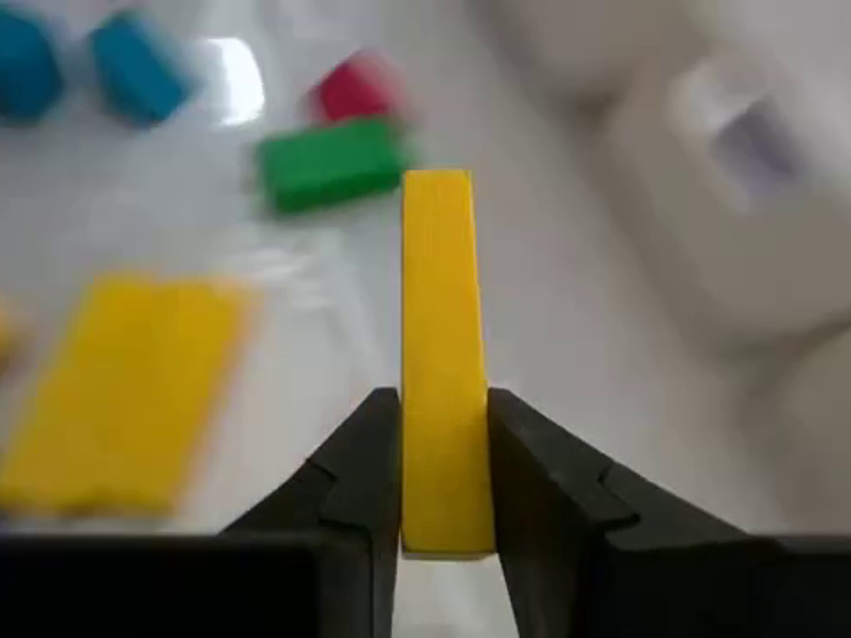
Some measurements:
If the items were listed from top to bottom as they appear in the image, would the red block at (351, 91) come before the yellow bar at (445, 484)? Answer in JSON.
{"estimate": "yes"}
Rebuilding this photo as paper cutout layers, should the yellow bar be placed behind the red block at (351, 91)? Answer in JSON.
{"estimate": "no"}
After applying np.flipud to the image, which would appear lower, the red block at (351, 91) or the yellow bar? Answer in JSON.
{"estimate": "the red block"}
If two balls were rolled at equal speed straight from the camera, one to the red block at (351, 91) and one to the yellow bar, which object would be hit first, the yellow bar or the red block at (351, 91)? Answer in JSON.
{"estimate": "the yellow bar"}
